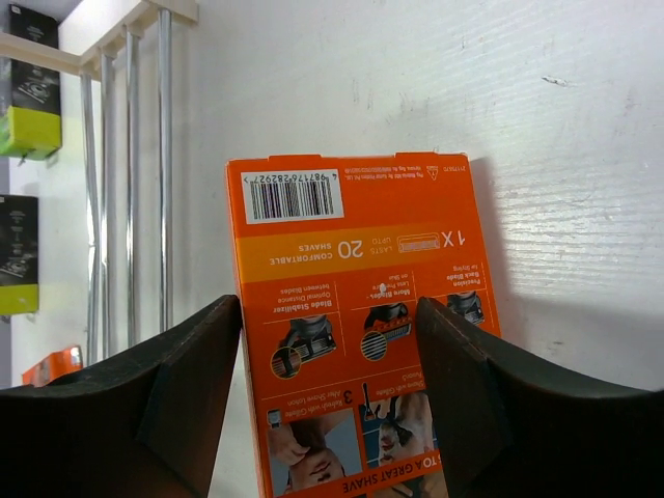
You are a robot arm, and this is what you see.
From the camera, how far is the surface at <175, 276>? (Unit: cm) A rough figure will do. About 35 centimetres.
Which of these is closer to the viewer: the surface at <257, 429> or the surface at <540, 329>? The surface at <257, 429>.
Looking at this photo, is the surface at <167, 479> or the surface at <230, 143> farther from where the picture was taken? The surface at <230, 143>.
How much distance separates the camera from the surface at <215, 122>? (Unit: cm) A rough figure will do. About 31 centimetres.
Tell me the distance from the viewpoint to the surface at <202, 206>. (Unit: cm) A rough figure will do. About 32 centimetres.
